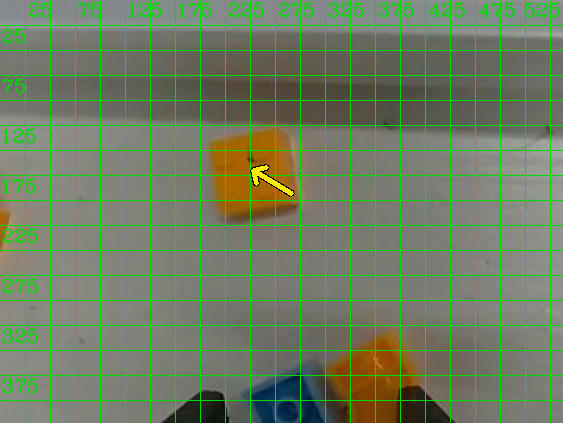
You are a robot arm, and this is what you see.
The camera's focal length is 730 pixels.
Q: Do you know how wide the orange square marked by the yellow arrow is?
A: 1.7 cm
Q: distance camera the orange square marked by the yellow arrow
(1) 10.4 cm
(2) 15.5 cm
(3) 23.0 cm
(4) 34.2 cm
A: 2
